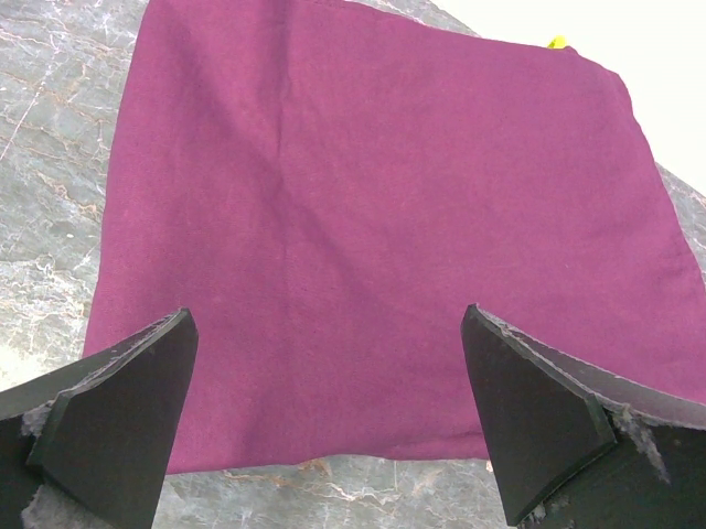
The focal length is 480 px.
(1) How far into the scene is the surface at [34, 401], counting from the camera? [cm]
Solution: 7.6 cm.
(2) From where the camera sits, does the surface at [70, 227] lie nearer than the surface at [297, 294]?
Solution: No.
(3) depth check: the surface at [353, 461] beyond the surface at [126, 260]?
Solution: Yes.
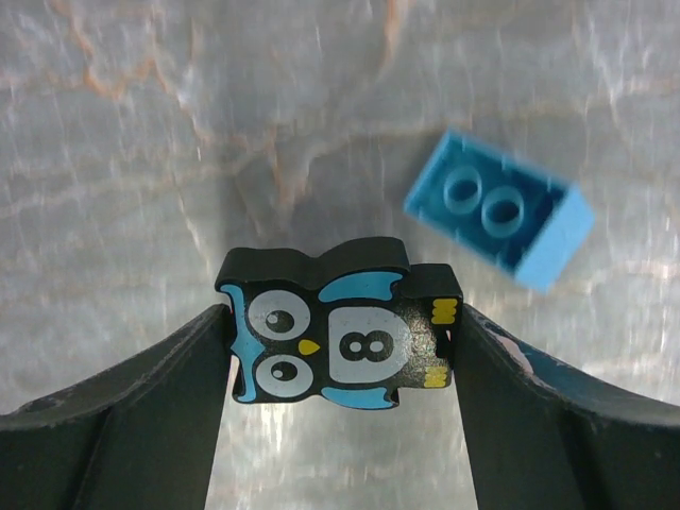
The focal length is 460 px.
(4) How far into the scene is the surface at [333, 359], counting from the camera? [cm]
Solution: 13.9 cm.
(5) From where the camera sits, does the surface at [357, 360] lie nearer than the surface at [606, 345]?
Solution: Yes.
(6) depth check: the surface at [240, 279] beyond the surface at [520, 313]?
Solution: No.
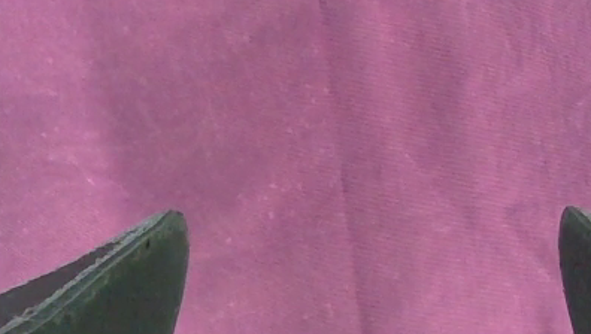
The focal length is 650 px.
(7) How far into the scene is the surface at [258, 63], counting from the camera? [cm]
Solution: 28.0 cm.
